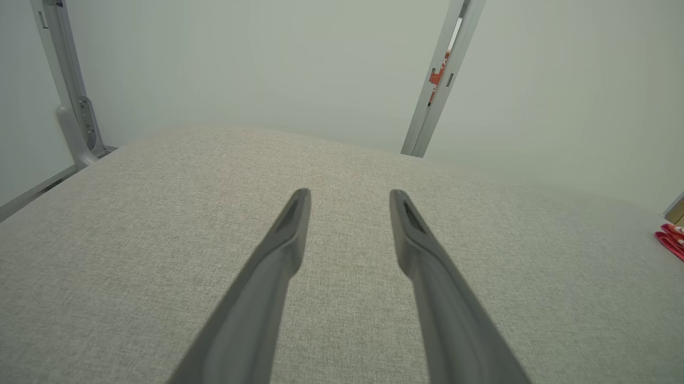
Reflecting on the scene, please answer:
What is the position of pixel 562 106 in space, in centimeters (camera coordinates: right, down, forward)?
(63.3, -21.8, 72.3)

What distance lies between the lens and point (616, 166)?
2.659 feet

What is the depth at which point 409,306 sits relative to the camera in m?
0.214

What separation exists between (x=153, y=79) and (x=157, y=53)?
78 millimetres

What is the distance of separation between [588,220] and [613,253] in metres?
0.084

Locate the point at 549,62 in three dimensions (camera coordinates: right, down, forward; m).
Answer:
(0.550, -0.317, 0.667)

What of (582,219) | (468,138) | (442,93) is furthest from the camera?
(468,138)

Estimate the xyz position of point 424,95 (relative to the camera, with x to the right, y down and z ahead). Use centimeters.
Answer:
(23.1, -24.5, 72.5)

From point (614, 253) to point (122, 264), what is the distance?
1.835ft

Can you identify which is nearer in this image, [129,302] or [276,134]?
[129,302]

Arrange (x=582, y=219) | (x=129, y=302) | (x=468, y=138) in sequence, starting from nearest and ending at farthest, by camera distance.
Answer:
(x=129, y=302), (x=582, y=219), (x=468, y=138)

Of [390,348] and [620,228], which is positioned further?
[620,228]

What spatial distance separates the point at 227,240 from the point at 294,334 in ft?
0.343

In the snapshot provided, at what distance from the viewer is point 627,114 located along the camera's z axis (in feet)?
2.373

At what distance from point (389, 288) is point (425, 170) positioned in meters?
0.255

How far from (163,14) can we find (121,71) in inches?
8.78

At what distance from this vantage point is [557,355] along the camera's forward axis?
202 millimetres

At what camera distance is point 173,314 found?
0.587 ft

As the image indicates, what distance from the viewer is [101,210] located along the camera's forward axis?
245 mm

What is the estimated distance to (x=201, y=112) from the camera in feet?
2.556

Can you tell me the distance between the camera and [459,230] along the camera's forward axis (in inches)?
12.02

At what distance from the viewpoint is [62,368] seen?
5.56 inches
